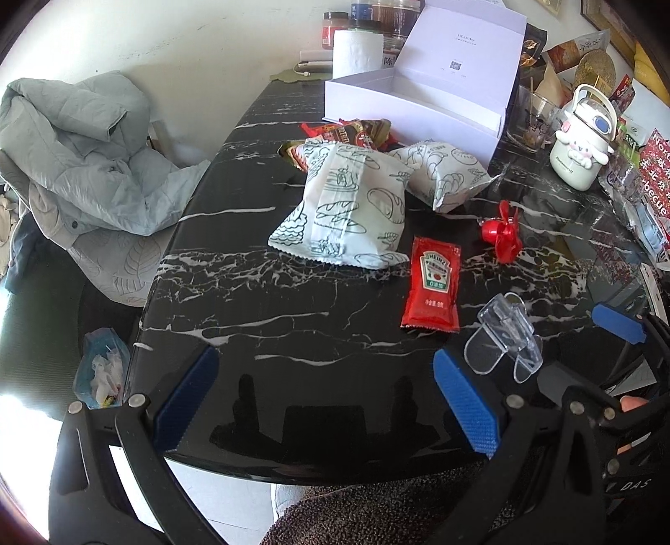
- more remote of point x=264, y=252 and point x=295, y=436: point x=264, y=252
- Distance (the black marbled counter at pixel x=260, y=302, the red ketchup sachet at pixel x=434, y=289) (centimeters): 11.0
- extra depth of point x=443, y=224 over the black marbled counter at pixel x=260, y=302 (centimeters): 4.1
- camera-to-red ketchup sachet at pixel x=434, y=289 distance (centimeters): 15.2
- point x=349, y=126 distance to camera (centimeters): 19.4
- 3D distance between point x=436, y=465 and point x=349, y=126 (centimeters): 24.9
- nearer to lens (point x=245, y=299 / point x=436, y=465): point x=436, y=465
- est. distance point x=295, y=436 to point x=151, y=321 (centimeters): 12.2
